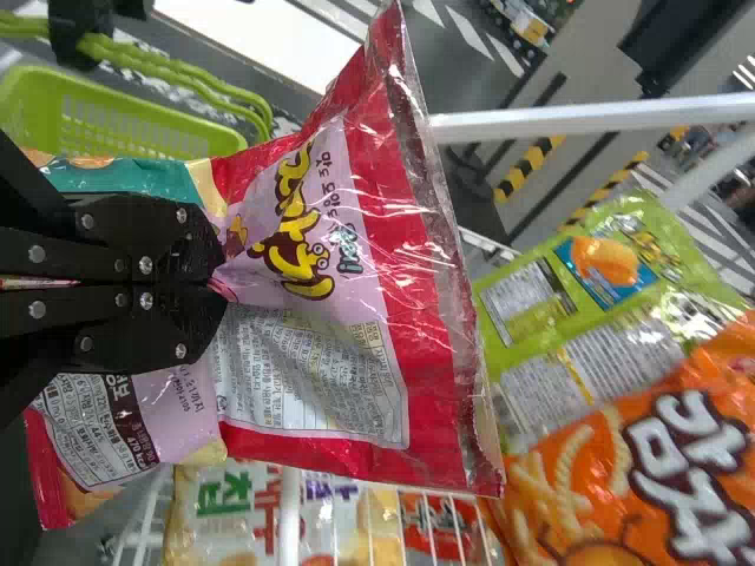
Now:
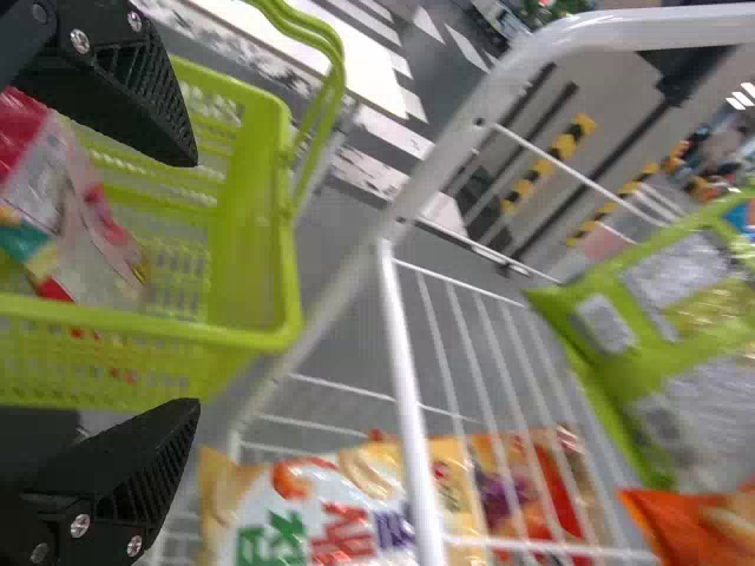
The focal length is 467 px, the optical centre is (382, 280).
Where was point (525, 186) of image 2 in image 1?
[516, 176]
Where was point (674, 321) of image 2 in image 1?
[510, 330]
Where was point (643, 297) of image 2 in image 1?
[493, 311]
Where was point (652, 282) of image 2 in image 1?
[500, 300]
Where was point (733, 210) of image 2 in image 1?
[562, 245]
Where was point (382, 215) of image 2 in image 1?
hidden
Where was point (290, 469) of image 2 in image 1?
hidden
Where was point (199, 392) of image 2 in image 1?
hidden
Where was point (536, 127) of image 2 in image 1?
hidden
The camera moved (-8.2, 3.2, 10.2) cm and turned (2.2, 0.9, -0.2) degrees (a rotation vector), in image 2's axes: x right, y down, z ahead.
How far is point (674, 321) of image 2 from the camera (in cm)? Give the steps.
Same point in image 1: (510, 330)
Lens distortion: small
With the camera's turn undone = (510, 330) rotated by (-2.2, -0.9, 0.2) degrees = (503, 348)
Shift in x = 503 - 674 = -171 px
Pixels from centre = 503 - 382 = 121 px
Depth = (focal length · move right - pixels from centre · move ahead) / shift = (467 · (-8.2) - 121 · 10.2) / (-171) = (-3829.4 - 1234.2) / (-171) = -5063.6 / (-171) = 29.6 cm
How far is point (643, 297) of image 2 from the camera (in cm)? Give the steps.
Same point in image 1: (493, 311)
Lens distortion: small
With the camera's turn undone = (493, 311) rotated by (-2.2, -0.9, 0.2) degrees = (485, 329)
Shift in x = 485 - 643 = -158 px
Pixels from centre = 485 - 382 = 103 px
Depth = (focal length · move right - pixels from centre · move ahead) / shift = (467 · (-8.2) - 103 · 10.2) / (-158) = (-3829.4 - 1050.6) / (-158) = -4880 / (-158) = 30.9 cm
